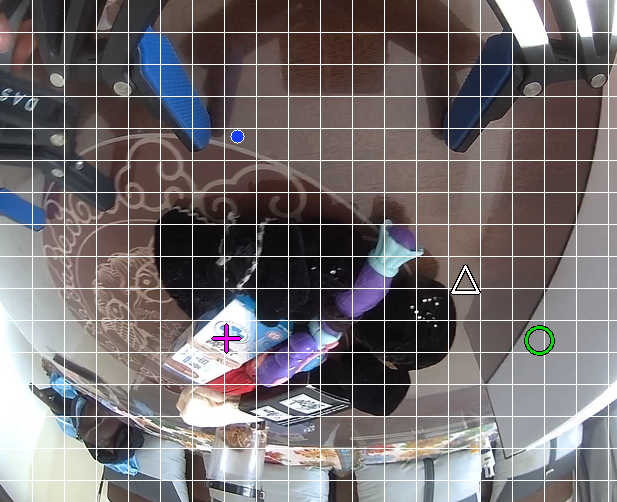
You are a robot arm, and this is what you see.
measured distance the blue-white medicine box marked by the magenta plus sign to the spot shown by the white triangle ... 15.5 centimeters.
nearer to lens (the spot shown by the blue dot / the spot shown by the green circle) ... The spot shown by the blue dot.
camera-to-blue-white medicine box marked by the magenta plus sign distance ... 16.6 centimeters.
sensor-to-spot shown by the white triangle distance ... 15.6 centimeters.
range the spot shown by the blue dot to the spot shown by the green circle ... 25.9 centimeters.
